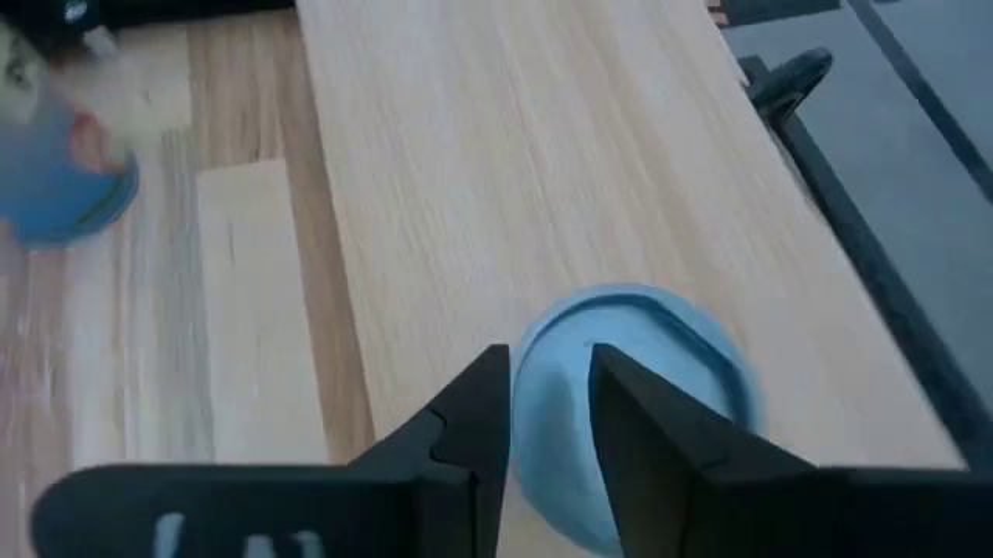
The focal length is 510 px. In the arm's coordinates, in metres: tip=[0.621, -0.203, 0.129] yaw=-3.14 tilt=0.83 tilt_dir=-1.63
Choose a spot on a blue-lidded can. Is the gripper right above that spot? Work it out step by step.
Blue-lidded can: at (562, 419)
Where the gripper would land: (534, 400)
Gap right in the picture ≈ 0.007 m
Gap up in the picture ≈ -0.005 m
Picture right, in the arm's axes = (cos(yaw), sin(yaw)) = (cos(-3.14), sin(-3.14)) = (-1.000, -0.002)
Picture up, in the arm's axes = (-sin(yaw), cos(yaw)) = (0.002, -1.000)
Move = gap right × picture right + gap up × picture up = 0.007 × (-1.000, -0.002) + (-0.005) × (0.002, -1.000) = (-0.007, 0.005) m
Target = tip + move = (0.621, -0.203) + (-0.007, 0.005) = (0.614, -0.198) m
Length of the move = √((-0.007)² + 0.005²) = 0.009 m
Lined up (within 0.02 m)? 0.009 < 0.02, so yes
